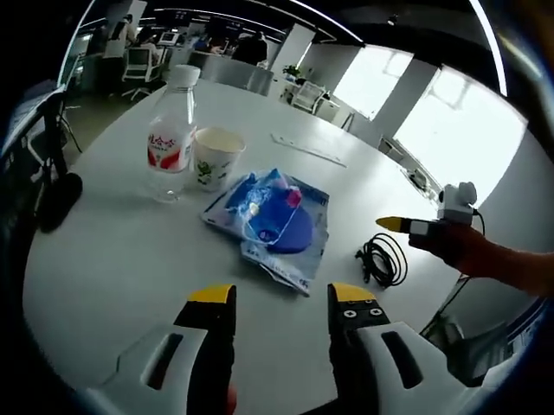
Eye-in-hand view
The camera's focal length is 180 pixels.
* **camera distance point (323, 125) minus point (160, 303):** 31.3 inches
* **camera range to point (212, 303):** 3.2 inches
* **distance from camera to point (209, 125):** 16.1 inches
